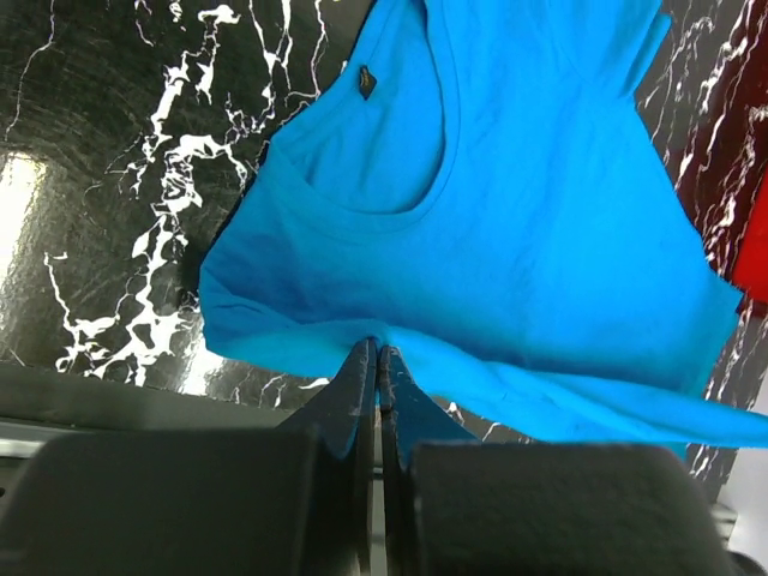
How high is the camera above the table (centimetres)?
About 31.0 centimetres
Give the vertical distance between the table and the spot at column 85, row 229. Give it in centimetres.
About 0.0 centimetres
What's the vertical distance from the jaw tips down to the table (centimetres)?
About 18.4 centimetres
